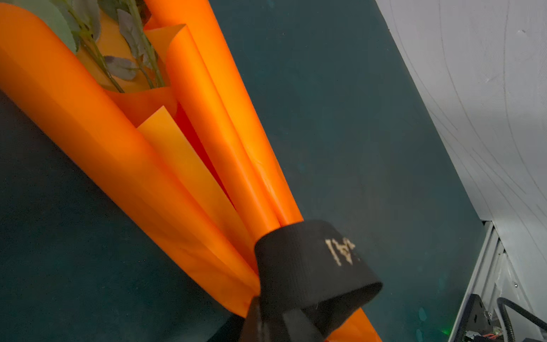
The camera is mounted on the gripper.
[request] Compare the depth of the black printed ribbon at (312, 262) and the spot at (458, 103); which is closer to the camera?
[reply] The black printed ribbon at (312, 262).
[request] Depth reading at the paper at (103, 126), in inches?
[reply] 4.8 in.
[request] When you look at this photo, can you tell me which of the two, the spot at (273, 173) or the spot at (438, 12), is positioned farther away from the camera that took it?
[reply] The spot at (438, 12).
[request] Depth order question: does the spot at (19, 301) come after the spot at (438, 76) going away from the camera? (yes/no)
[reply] No.
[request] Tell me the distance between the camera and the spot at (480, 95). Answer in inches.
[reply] 19.4 in.
